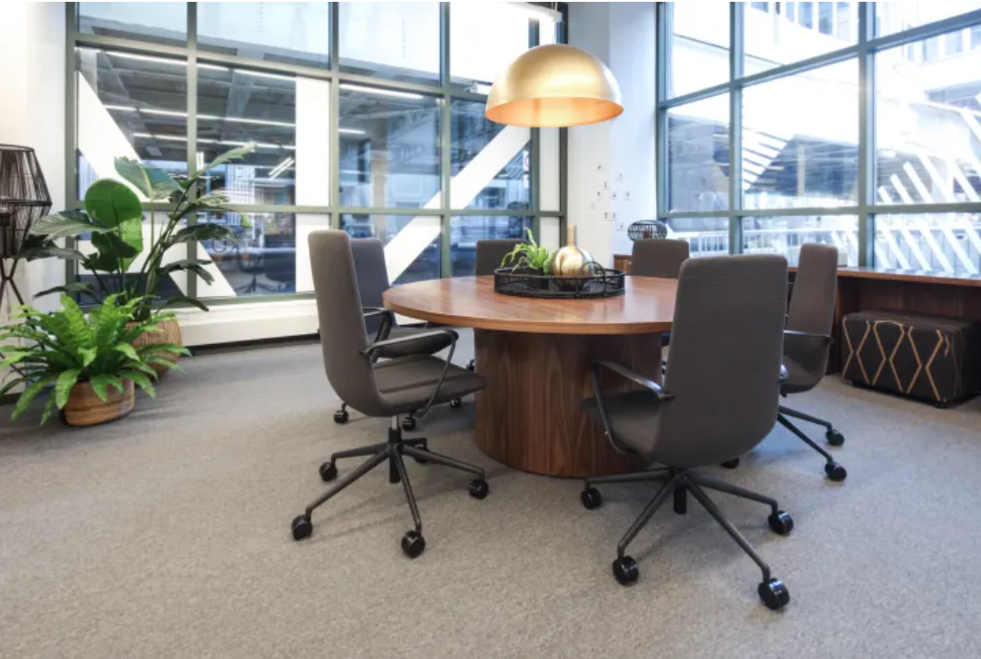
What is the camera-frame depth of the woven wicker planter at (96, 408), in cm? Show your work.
Opposite edges: (62, 408), (135, 403)
True size across the view ~ 39.2 cm
Apparent size = sqrt((135 - 62)**2 + (408 - 403)**2) = 73 px
Focal length ~ 580 px
Distance from the camera = focal length * true size / apparent size = 580 * 39.2 / 73 = 311.5 cm
